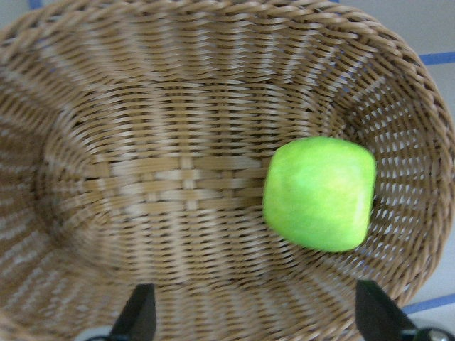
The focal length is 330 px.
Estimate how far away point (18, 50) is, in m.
0.189
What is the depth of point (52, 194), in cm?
25.2
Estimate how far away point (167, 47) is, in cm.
23.1
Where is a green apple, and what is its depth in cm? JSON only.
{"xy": [320, 186], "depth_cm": 21.0}
